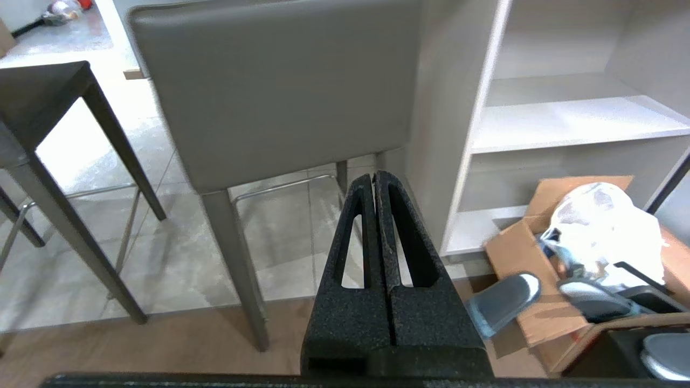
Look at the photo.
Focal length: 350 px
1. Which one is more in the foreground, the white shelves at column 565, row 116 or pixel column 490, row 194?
the white shelves at column 565, row 116
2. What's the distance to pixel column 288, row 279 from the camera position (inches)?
Pixel column 288, row 279 sits about 40.6 inches away.
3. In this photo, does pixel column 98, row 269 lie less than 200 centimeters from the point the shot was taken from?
Yes
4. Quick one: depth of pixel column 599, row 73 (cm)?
The camera is 99.9 centimeters from pixel column 599, row 73.
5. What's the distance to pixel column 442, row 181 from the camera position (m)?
I'd say 0.871 meters.
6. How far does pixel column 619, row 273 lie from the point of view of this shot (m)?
The depth is 0.737 meters.
